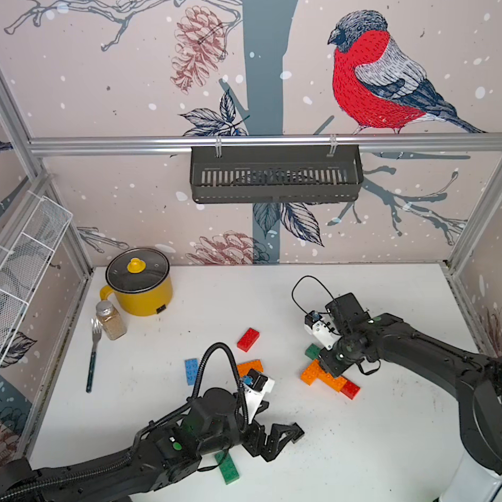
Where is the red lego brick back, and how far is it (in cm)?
(248, 339), 103.4 cm
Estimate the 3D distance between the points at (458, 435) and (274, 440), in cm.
29.4
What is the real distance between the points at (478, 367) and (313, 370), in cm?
47.2
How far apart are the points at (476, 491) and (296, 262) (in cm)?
82.1
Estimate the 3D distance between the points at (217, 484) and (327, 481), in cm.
23.7
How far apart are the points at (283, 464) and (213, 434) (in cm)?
29.4
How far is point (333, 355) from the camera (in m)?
0.838
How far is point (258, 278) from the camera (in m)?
1.253
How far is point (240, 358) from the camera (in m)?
1.027
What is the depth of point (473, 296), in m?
1.177
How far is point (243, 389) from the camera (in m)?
0.683
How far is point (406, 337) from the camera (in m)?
0.630
